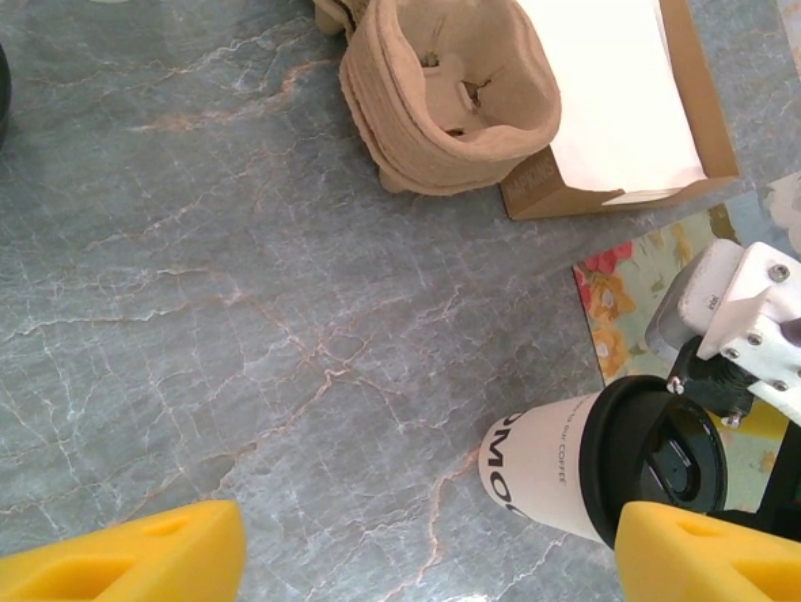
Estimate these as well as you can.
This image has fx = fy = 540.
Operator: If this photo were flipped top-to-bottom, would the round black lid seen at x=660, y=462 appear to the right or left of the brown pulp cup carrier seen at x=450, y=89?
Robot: right
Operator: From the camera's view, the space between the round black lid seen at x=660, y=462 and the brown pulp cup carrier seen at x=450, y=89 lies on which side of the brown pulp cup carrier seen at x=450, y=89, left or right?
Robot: right
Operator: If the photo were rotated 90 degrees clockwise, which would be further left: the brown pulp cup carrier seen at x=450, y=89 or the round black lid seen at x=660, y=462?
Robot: the round black lid
